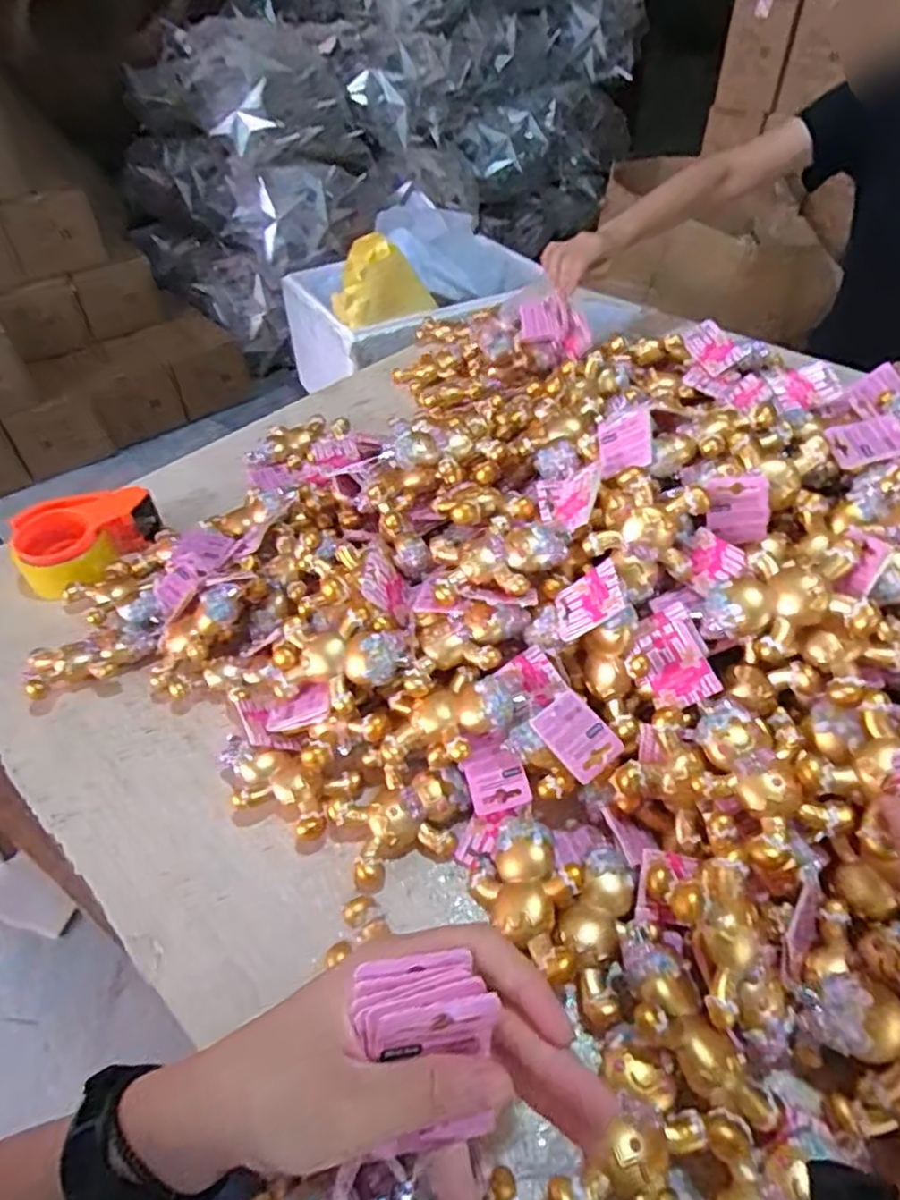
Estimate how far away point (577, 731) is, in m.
0.49
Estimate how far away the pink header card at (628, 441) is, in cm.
56.1
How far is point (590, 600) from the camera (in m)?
0.50
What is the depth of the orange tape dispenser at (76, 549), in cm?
73.6
